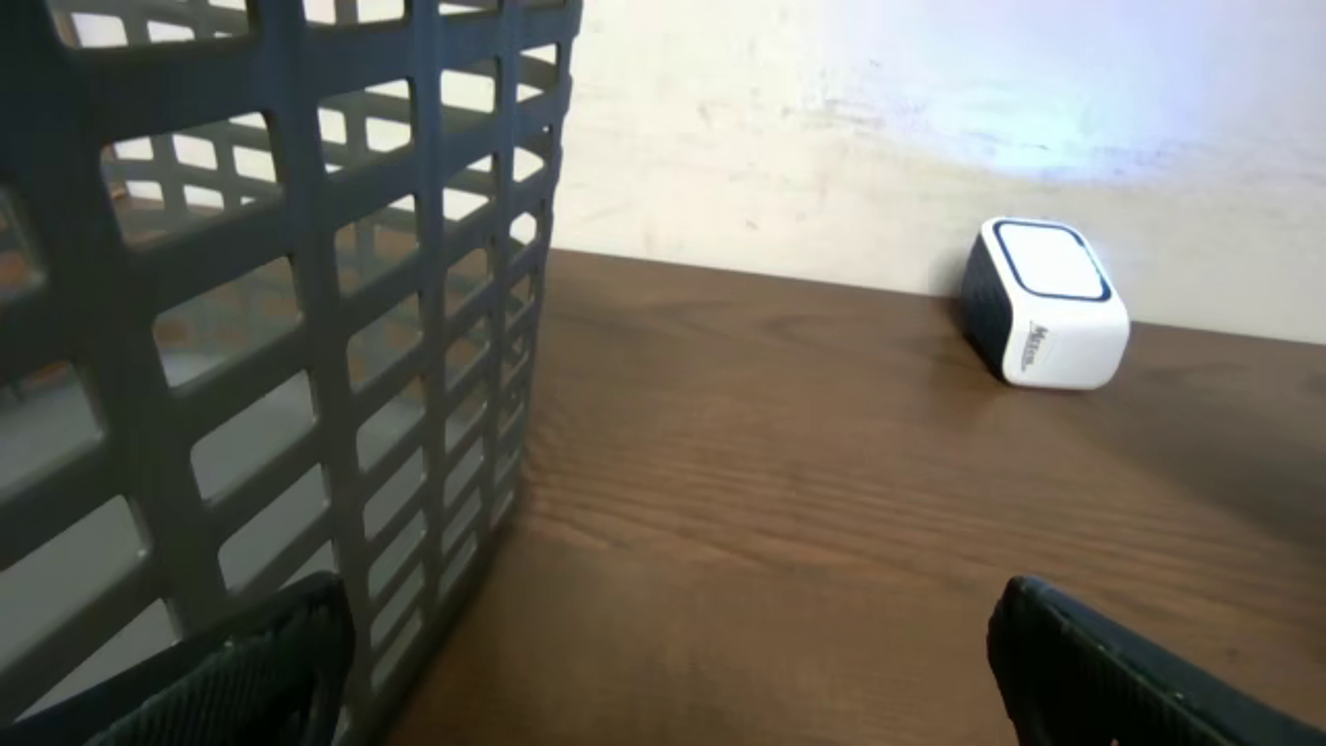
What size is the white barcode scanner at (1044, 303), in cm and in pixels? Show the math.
True size ≈ 11.6 cm
Edges: (961, 298), (1126, 309)
Size in the image = √((1126 - 961)² + (309 - 298)²) = 165 px
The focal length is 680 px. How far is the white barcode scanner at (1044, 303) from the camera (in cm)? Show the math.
Depth = focal length · true size / size in the image = 680 · 11.6 / 165 = 47.8 cm
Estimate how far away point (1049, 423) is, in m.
0.454
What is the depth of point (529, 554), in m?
0.313
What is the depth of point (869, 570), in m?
0.327
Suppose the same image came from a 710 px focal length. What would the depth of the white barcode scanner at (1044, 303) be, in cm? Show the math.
Depth = focal length · true size / size in the image = 710 · 11.6 / 165 = 49.9 cm
